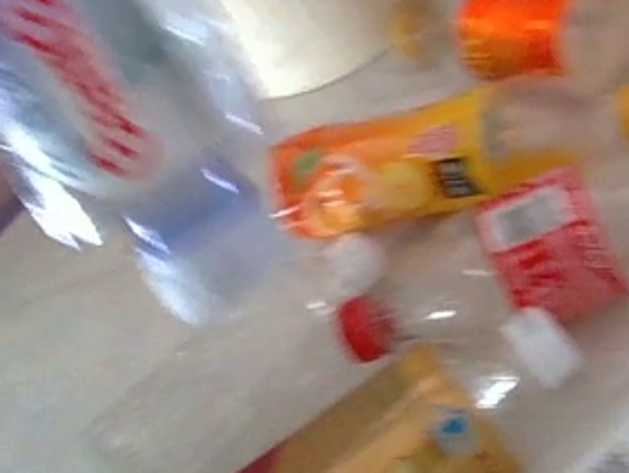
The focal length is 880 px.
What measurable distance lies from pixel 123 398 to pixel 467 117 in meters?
0.256

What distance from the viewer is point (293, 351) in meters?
0.469

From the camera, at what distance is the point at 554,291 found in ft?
1.153

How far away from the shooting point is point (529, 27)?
0.440 m

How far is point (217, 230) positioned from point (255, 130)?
0.023 metres

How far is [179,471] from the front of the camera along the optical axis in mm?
461

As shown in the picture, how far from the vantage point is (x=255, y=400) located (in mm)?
464

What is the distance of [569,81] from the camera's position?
0.423 meters

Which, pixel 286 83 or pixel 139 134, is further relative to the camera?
pixel 286 83

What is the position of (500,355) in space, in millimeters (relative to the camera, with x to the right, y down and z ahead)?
(74, 47, 346)

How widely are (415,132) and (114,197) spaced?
26.6cm

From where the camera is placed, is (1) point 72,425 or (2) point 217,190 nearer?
(2) point 217,190

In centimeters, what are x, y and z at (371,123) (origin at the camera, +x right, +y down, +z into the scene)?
(3.0, -5.9, 45.4)

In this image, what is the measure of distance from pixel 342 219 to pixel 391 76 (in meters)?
0.157

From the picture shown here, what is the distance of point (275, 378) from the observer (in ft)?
1.524

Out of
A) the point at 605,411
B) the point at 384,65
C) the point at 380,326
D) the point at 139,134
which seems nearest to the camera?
the point at 139,134

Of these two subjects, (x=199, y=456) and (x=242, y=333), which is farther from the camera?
(x=242, y=333)

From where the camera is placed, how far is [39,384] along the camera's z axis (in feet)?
1.877

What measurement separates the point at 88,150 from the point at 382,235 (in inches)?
12.45

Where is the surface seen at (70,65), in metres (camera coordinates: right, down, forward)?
(-0.048, -0.034, 0.177)

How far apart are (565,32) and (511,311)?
6.08 inches

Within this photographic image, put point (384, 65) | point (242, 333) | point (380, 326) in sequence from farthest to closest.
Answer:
point (384, 65) > point (242, 333) > point (380, 326)

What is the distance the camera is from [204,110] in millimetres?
188
